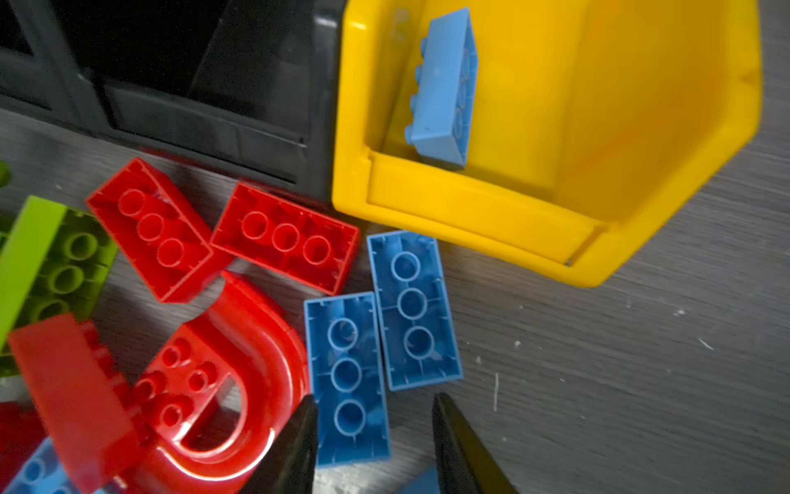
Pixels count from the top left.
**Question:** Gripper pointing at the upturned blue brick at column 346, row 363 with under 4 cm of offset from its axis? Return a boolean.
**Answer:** true

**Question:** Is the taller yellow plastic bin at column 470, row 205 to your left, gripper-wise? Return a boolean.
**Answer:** false

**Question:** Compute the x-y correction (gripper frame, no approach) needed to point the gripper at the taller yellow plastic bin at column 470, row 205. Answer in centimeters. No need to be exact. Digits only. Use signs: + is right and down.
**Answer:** (4, -5)

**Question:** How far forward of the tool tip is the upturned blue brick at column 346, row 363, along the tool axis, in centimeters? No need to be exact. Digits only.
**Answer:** 3

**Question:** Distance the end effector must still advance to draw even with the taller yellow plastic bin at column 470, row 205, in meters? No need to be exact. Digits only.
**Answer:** 0.05

